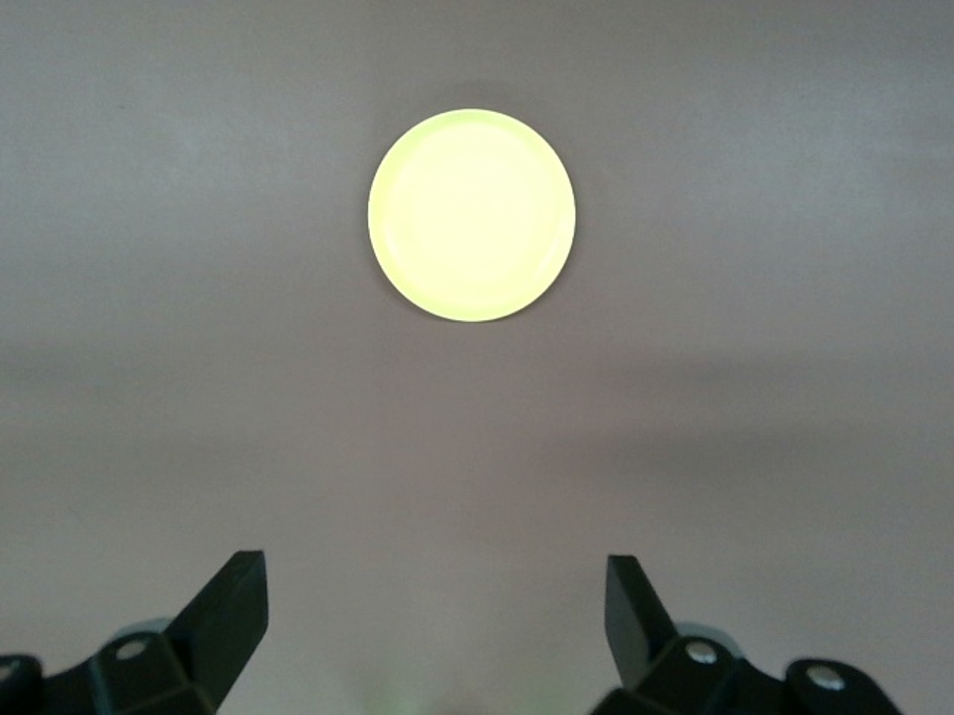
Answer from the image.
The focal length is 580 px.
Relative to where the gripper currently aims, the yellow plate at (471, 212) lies 1cm right and 15cm up.
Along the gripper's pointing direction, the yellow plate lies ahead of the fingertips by 38cm.
